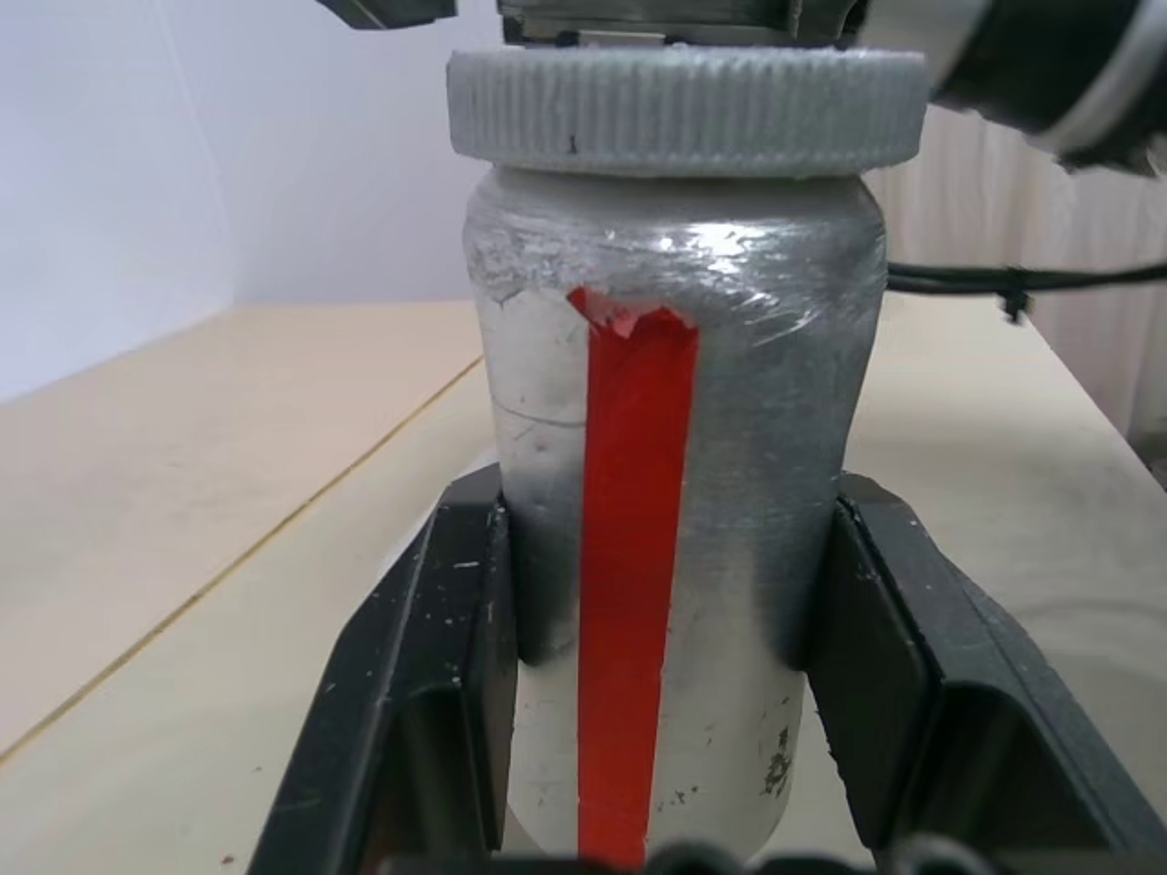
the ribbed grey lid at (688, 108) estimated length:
1.7 inches
